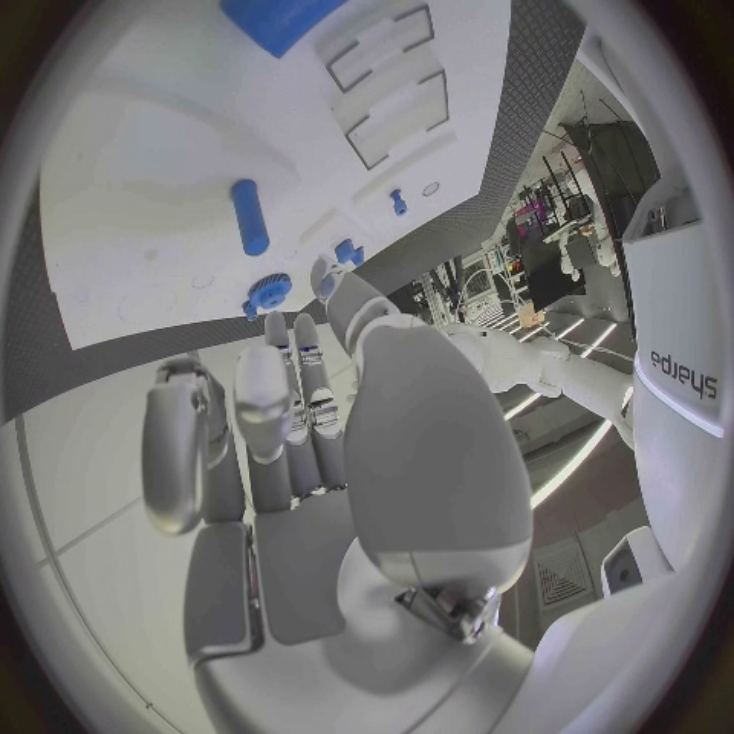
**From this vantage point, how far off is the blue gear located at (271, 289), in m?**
The blue gear located at (271, 289) is at a depth of 0.254 m.

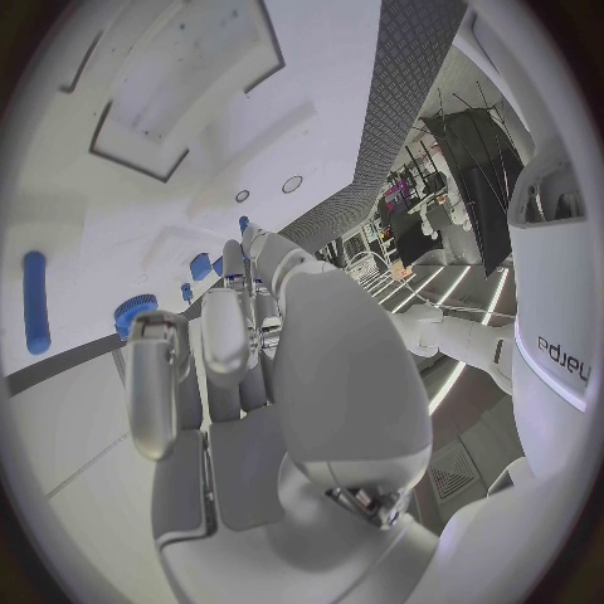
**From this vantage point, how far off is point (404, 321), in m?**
Point (404, 321) is at a depth of 0.393 m.

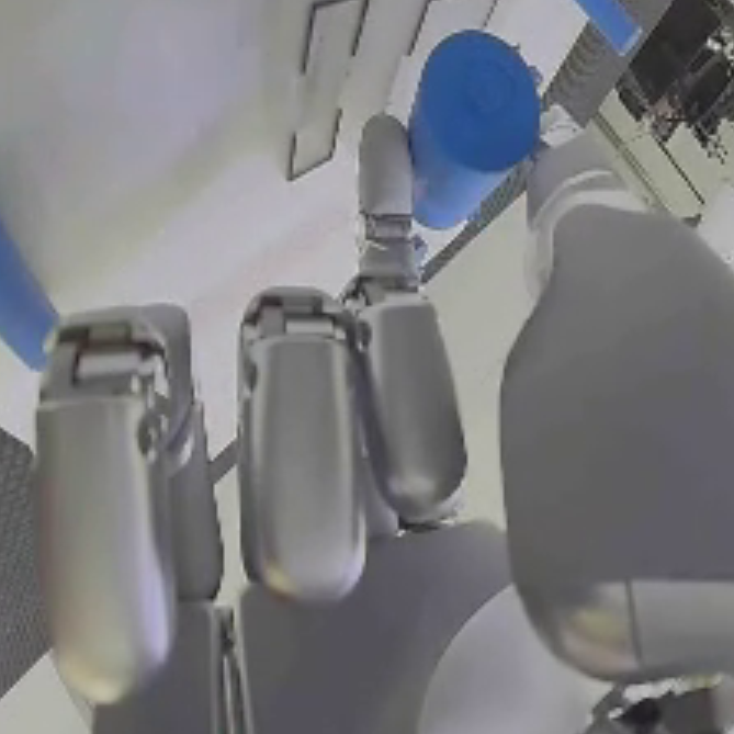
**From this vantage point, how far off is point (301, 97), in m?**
Point (301, 97) is at a depth of 0.112 m.

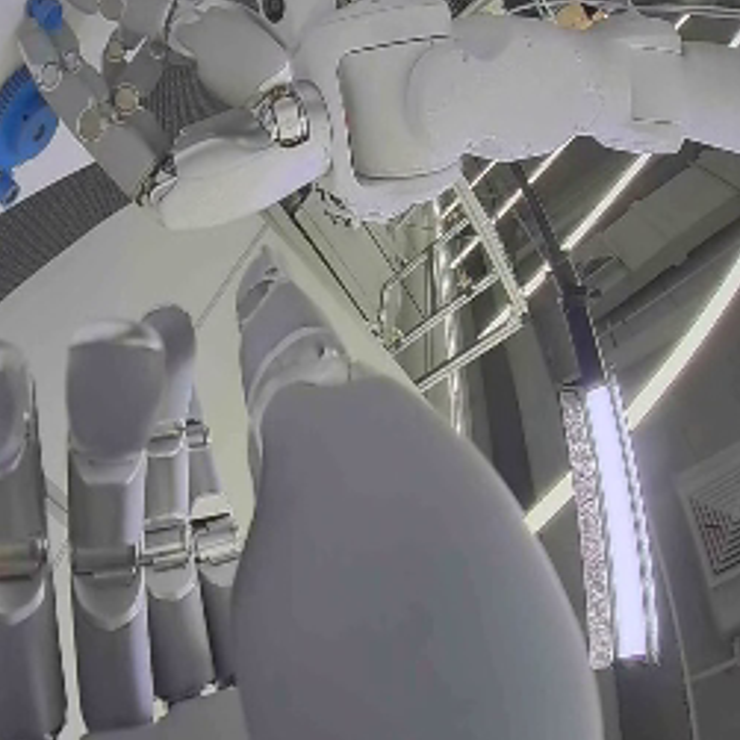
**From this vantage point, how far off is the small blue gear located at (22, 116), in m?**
The small blue gear located at (22, 116) is at a depth of 0.159 m.

